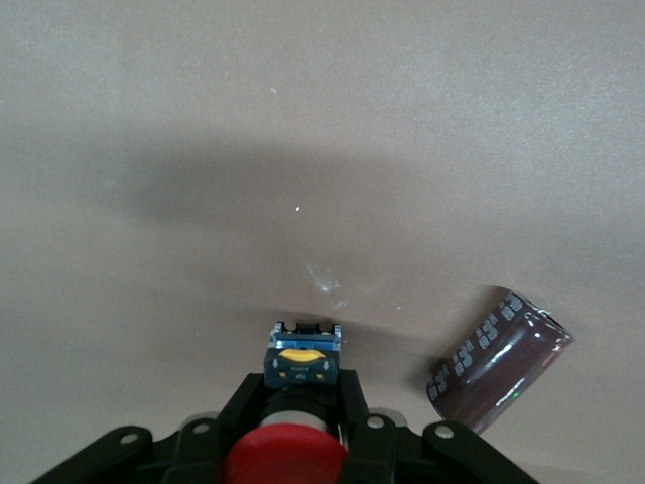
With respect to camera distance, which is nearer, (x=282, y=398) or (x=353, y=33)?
(x=282, y=398)

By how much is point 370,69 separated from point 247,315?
125 millimetres

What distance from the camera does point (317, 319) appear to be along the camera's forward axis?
190mm

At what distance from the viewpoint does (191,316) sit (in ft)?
0.640

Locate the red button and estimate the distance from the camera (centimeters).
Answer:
[279, 460], 9.7 centimeters

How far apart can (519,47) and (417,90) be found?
0.042 meters

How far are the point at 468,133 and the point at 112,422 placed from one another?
23.7cm

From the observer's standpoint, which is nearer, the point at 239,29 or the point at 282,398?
the point at 282,398

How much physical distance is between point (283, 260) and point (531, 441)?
15.7 cm

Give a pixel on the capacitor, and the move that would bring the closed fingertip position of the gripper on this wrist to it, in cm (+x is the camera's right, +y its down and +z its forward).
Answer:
[500, 358], offset (8.4, -1.5, 0.0)

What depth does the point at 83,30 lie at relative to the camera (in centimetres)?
16.5

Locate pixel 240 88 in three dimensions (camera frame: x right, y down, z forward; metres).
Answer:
(-0.036, -0.067, 0.166)

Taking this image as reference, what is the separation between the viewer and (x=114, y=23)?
0.163 m

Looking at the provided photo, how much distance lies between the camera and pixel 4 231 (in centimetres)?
19.2

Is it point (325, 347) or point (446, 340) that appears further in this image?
point (446, 340)

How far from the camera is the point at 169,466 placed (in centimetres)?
9.7

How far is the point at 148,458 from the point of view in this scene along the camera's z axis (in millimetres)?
101

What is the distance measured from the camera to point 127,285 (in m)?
0.194

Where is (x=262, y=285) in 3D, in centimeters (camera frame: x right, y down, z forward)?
(-3.0, 1.9, 18.8)
